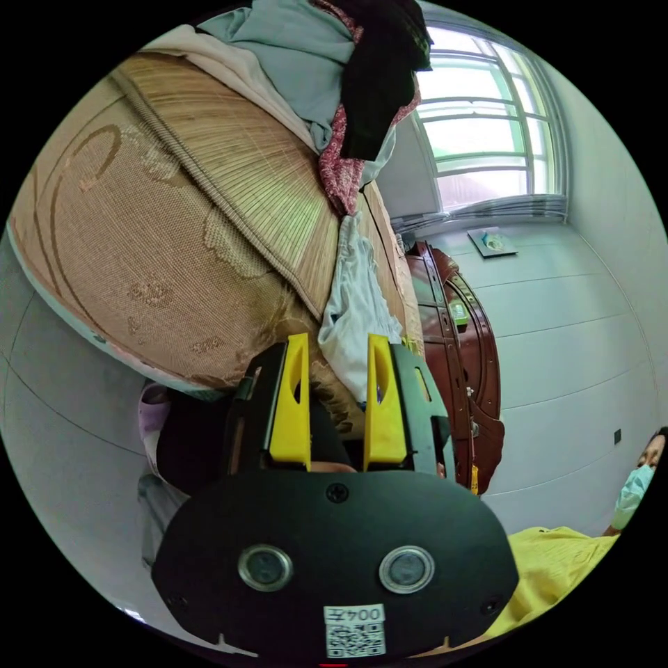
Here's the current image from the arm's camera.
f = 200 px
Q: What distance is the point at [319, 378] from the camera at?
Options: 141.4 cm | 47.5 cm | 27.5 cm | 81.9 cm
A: 27.5 cm
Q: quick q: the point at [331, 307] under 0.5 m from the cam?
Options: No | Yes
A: Yes
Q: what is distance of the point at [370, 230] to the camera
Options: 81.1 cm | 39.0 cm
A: 81.1 cm
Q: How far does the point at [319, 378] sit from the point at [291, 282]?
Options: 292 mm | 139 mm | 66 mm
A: 139 mm
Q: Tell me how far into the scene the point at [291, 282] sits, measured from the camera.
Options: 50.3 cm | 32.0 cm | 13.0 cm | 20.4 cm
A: 20.4 cm
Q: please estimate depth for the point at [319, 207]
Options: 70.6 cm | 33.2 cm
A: 33.2 cm
